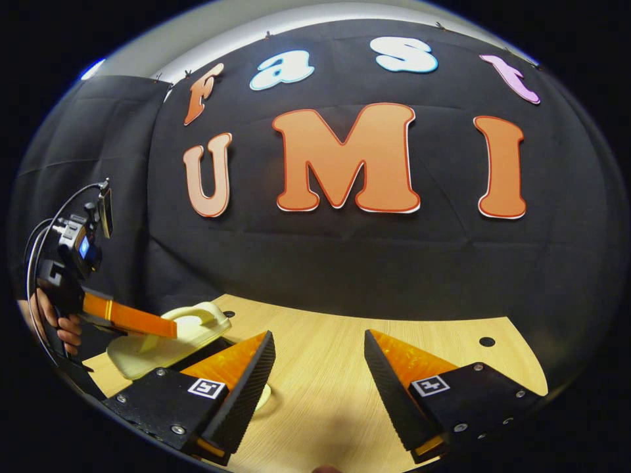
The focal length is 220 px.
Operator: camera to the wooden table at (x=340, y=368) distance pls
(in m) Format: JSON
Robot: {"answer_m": 0.404}
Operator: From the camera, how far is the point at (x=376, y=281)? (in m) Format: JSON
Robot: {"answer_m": 0.547}
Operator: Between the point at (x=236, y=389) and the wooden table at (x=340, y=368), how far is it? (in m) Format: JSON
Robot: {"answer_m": 0.440}
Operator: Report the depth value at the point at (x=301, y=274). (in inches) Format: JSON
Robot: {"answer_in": 24.4}
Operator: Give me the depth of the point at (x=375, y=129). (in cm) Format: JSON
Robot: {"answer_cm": 42.0}
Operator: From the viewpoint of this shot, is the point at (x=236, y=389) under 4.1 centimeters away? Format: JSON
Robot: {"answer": false}
